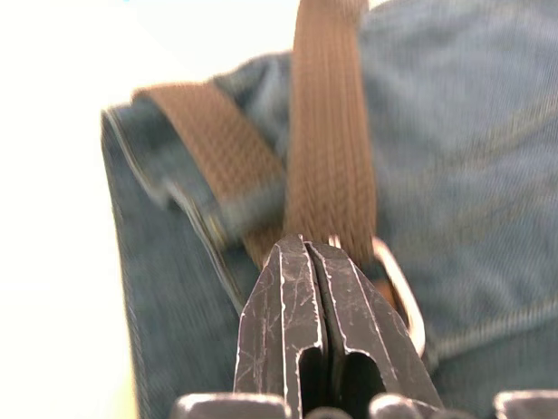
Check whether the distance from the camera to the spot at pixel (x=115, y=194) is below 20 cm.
Yes
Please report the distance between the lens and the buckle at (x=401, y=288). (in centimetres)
Approx. 10.5 cm
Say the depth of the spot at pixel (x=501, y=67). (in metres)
Approx. 0.185 m
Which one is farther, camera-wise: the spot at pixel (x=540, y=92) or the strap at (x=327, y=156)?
The spot at pixel (x=540, y=92)
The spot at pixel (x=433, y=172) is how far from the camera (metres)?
Approx. 0.141 m
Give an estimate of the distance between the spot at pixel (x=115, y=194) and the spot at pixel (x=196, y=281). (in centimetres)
Approx. 5.5 cm
